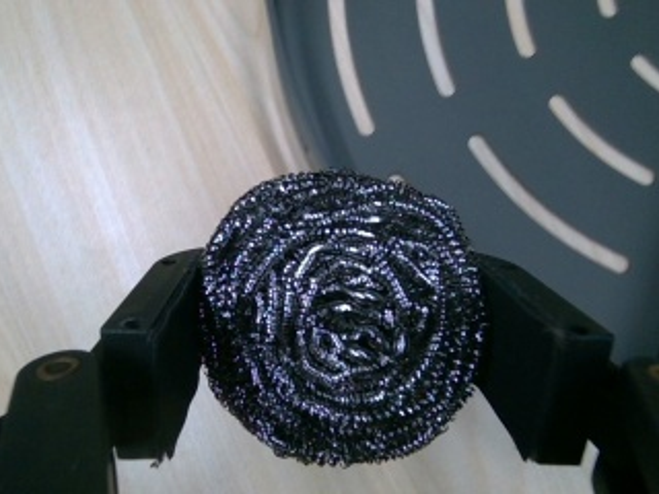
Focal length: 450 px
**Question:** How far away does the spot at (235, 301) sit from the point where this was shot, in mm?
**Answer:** That's 73 mm.

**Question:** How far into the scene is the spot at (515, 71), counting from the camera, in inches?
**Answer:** Around 8.1 in.

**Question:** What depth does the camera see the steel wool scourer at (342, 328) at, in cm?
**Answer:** 7.1 cm from the camera.

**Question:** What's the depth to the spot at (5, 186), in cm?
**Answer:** It's about 19.0 cm away.

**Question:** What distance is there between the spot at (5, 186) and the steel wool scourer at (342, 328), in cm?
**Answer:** I'd say 19.6 cm.

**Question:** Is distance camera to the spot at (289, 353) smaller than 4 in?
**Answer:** Yes.

